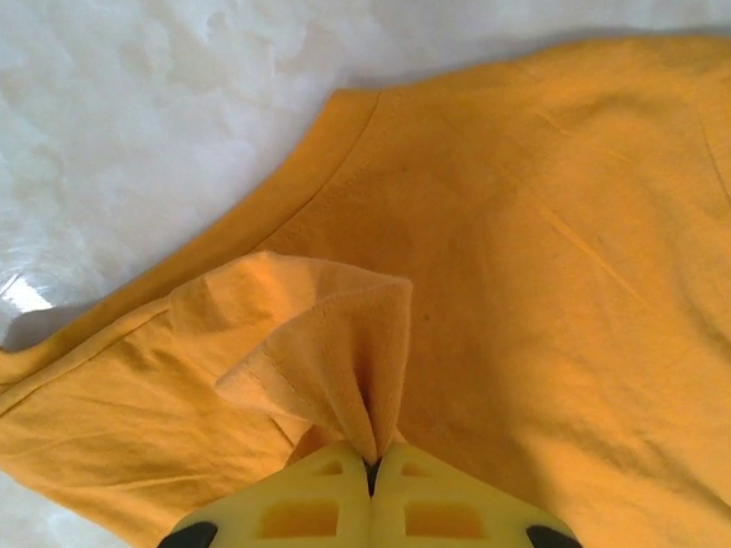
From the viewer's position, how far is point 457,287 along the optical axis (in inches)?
7.98

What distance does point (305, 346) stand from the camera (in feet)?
0.317

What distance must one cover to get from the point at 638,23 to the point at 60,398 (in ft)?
0.853

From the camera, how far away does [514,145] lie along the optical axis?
186 mm

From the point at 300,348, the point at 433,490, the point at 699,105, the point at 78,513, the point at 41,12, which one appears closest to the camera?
the point at 433,490

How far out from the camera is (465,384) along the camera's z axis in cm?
21.7

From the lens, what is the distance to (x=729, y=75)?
0.181m

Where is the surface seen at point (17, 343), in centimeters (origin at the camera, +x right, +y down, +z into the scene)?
(-13.7, 2.7, 19.5)

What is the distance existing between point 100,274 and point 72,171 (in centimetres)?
3.9

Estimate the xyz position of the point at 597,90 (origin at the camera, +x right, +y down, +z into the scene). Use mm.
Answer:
(84, -67, 181)

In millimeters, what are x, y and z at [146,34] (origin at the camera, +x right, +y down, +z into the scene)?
(-72, -78, 165)

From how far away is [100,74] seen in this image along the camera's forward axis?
6.58 inches

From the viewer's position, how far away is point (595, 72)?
179mm

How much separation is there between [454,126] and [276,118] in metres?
0.064

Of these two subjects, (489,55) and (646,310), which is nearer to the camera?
(489,55)

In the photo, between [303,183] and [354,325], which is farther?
[303,183]

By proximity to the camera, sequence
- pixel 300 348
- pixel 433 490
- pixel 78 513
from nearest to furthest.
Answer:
1. pixel 433 490
2. pixel 300 348
3. pixel 78 513

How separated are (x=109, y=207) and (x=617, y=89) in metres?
0.189

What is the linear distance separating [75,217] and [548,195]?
7.00 inches

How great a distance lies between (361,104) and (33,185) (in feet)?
0.391

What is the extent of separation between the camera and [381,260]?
19.6 centimetres

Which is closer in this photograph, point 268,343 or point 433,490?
point 433,490

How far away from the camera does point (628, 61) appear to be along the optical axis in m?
0.179
